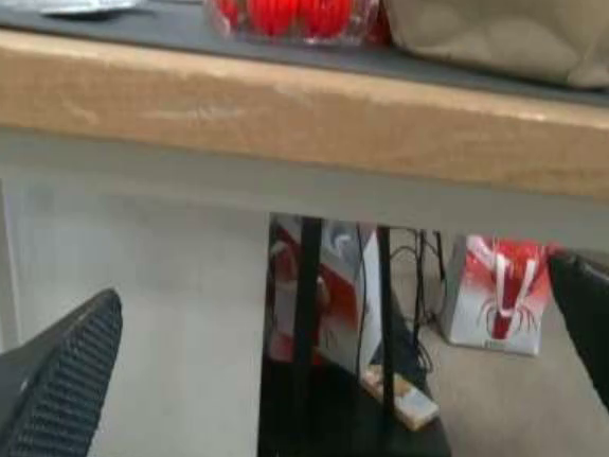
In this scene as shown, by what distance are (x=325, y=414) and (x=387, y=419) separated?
0.14 m

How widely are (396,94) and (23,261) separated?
86.4 centimetres

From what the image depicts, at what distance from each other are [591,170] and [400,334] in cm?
132.0

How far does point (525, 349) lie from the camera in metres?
1.63

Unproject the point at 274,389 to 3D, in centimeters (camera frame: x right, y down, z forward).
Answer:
(-6.8, 28.5, 119.8)

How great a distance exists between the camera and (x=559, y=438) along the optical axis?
1.32 m

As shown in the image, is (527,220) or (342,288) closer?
(527,220)

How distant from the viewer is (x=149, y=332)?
3.026ft

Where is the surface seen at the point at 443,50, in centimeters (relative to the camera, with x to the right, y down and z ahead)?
(6.9, -6.5, 25.8)

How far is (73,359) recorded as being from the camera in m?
0.09

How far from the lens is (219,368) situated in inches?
37.48

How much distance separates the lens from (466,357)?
5.161ft

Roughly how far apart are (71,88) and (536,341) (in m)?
1.68

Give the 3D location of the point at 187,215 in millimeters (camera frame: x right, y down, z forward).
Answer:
(-195, -14, 866)

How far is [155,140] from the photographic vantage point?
0.18 meters

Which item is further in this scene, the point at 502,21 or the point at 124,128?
the point at 502,21

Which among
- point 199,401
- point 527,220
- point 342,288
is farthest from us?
point 342,288

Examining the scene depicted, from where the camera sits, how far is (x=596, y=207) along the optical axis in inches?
7.90

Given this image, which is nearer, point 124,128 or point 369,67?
point 124,128

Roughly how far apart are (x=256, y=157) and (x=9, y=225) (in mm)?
825

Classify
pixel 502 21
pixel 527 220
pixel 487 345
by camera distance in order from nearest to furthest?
pixel 527 220
pixel 502 21
pixel 487 345

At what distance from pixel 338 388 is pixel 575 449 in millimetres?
619

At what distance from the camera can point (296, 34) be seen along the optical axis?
0.25m
